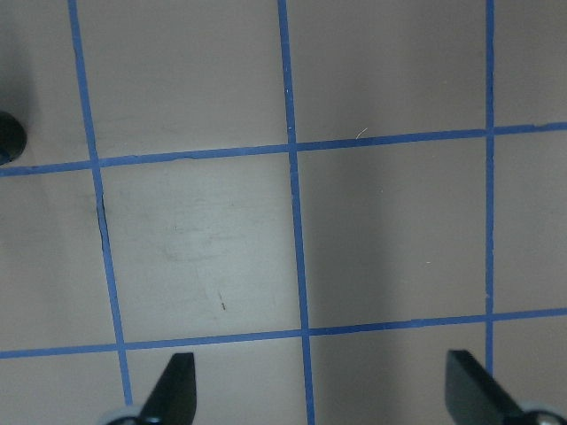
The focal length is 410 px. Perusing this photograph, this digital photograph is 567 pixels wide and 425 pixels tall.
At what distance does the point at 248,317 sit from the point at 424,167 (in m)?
0.291

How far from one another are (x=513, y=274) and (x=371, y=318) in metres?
0.189

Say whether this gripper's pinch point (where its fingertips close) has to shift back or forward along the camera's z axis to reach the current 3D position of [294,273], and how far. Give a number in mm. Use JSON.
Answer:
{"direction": "forward", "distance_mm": 359}

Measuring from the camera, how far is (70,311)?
1.716ft

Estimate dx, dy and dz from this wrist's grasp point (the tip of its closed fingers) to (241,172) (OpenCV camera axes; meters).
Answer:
(-0.068, -0.107, 0.339)

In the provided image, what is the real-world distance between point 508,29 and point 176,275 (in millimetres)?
498

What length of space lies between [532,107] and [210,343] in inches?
19.55

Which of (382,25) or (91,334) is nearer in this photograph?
(382,25)

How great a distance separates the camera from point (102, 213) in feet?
1.658

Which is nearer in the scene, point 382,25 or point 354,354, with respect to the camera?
point 382,25

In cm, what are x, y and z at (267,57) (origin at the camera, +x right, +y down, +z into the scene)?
(-2.4, -18.1, 48.0)

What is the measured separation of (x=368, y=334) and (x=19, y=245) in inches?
17.99

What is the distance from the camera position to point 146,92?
484mm

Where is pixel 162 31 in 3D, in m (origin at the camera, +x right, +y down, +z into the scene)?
(-0.145, -0.209, 0.474)

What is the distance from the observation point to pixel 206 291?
0.522 meters

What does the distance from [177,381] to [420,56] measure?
468 mm

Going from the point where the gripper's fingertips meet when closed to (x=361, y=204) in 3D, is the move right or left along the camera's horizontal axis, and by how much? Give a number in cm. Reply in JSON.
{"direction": "right", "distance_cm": 8.0}

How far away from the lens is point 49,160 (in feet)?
1.624

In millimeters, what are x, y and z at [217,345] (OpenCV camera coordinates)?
(-91, 174, 533)

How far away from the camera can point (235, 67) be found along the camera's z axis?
1.579ft

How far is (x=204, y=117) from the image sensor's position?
49.0cm

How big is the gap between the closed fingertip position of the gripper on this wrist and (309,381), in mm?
416

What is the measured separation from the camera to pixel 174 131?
491mm

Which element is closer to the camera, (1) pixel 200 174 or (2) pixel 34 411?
(1) pixel 200 174

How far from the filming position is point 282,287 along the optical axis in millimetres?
522
